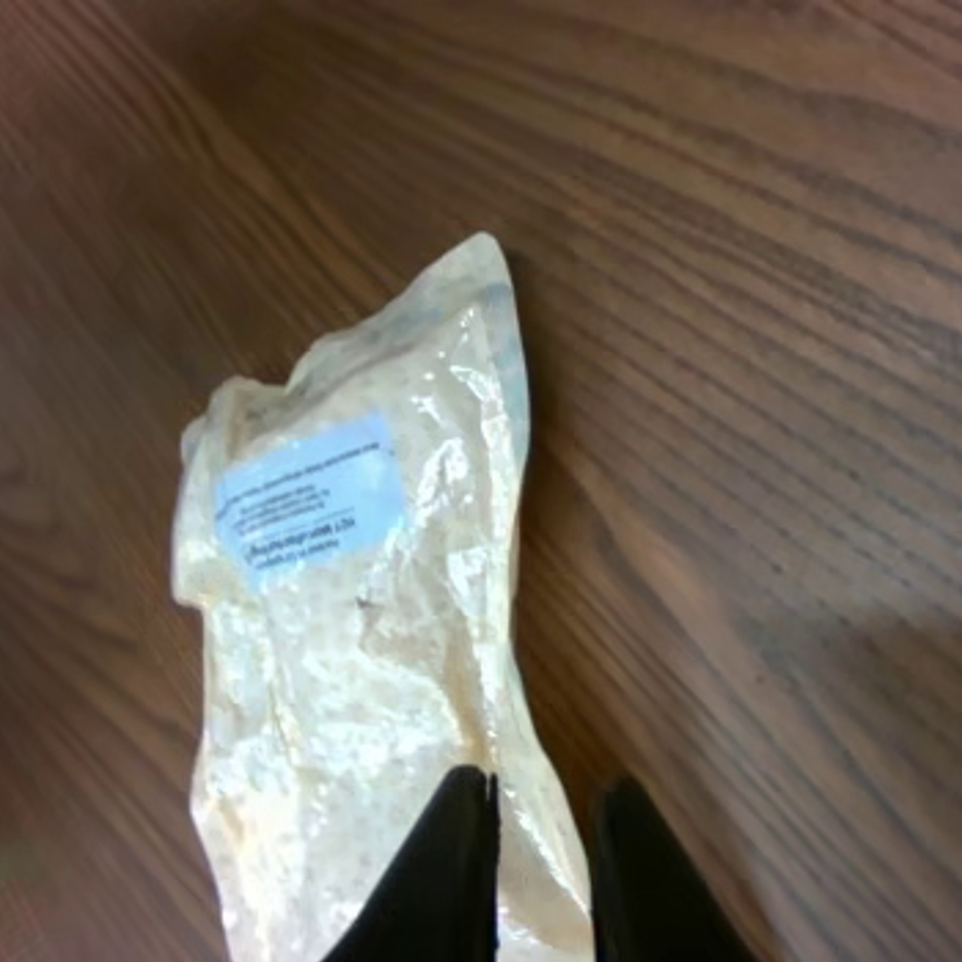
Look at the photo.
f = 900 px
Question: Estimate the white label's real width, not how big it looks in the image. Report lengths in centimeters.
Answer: 3.3 centimetres

